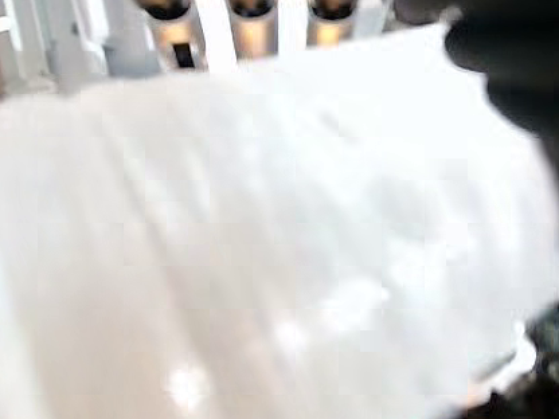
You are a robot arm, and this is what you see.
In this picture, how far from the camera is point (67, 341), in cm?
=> 7.8 cm.
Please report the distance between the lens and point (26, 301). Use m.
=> 0.080 m.
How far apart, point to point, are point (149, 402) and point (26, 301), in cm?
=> 2.9 cm.
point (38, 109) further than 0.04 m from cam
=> Yes.
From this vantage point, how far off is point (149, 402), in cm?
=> 7.7 cm.
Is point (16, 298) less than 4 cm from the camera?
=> No.
